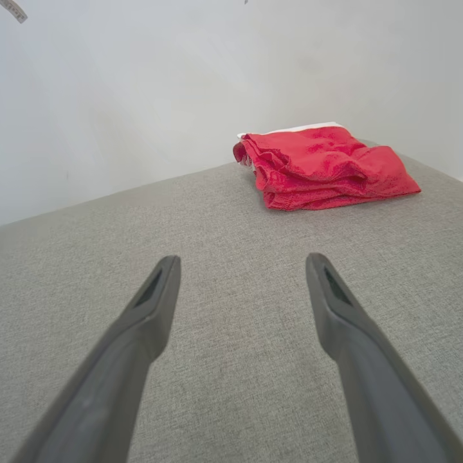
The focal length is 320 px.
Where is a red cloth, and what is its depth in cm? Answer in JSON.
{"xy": [320, 172], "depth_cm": 28.0}
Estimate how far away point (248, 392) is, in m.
0.177
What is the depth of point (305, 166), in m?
0.279
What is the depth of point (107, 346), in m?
0.070
